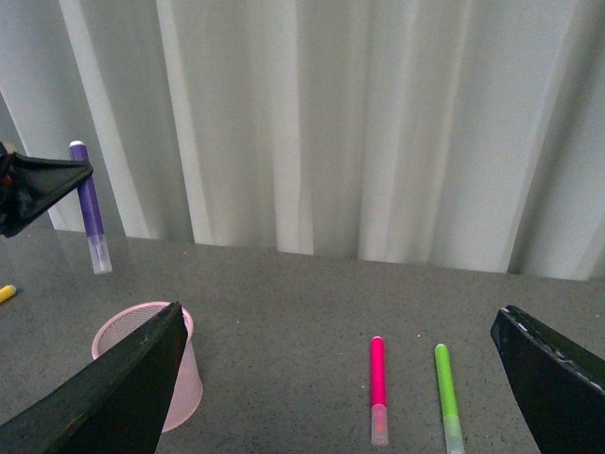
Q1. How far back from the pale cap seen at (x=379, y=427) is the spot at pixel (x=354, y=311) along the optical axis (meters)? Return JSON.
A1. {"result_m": 0.159}

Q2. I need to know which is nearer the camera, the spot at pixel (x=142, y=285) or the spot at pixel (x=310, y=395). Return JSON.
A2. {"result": "spot at pixel (x=310, y=395)"}

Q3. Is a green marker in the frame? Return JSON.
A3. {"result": true}

